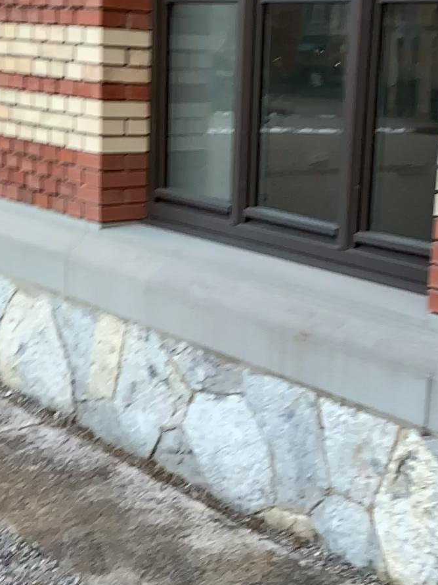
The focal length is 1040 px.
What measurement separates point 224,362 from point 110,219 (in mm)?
1043

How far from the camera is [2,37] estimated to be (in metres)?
4.66

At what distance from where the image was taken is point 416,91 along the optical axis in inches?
129

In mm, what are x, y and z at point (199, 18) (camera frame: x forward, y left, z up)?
(4075, 76, 1069)

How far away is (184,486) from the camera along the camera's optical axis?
3.79 m

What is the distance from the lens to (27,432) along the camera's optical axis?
4255 mm

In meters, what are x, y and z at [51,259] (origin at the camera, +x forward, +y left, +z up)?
(4.38, 0.69, 0.14)

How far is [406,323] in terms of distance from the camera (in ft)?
9.95

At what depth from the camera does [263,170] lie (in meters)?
3.85

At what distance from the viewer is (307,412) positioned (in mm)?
3288

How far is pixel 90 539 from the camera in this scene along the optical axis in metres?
3.39

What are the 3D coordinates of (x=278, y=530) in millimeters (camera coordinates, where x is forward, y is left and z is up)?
(3436, -195, -784)

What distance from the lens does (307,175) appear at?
12.0 feet
